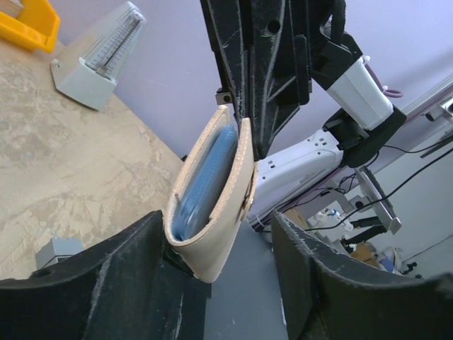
1. How much space is there between your fingertips and the card holder seen at <205, 251> in centimetres?
2.8 cm.
